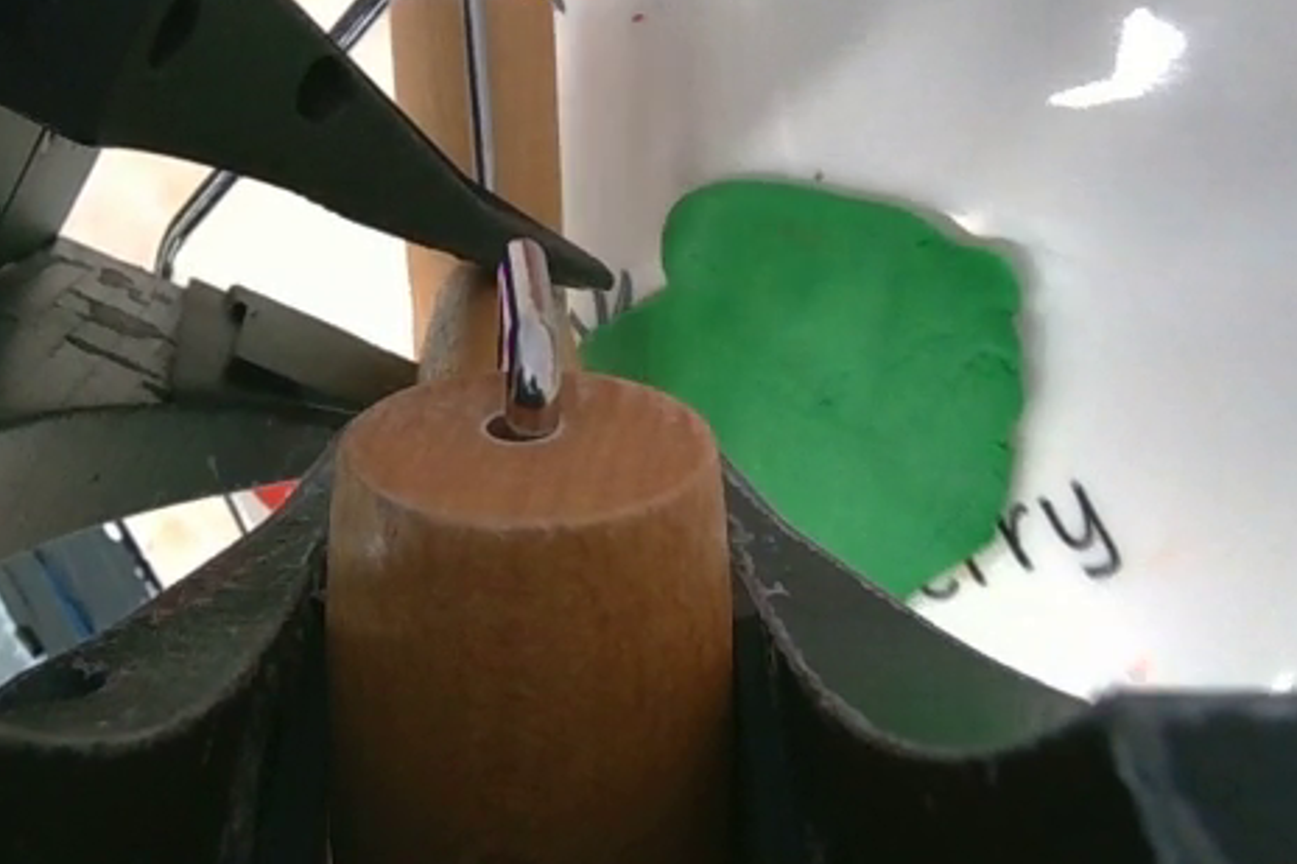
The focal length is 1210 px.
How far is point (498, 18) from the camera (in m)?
0.207
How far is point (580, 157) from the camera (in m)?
0.259
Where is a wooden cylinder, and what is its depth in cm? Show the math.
Location: (529, 577)
Endpoints: (331, 654), (730, 654)
Size in pixels = 730 - 331 = 399 px
Physical size ≈ 2.6 cm
Depth = focal length · physical size / size in pixels = 1210 · 2.6 / 399 = 7.9 cm
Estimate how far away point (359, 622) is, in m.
0.087
